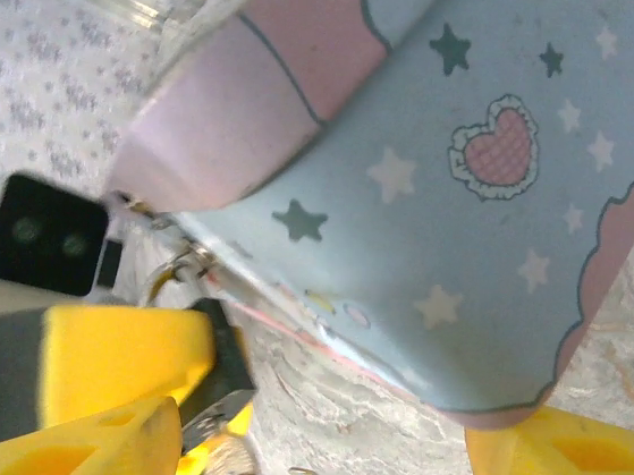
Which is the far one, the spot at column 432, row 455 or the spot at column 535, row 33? the spot at column 432, row 455
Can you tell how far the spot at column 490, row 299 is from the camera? 7 cm
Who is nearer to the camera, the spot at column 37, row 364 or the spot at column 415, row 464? the spot at column 37, row 364
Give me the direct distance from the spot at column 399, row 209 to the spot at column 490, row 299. 2 cm
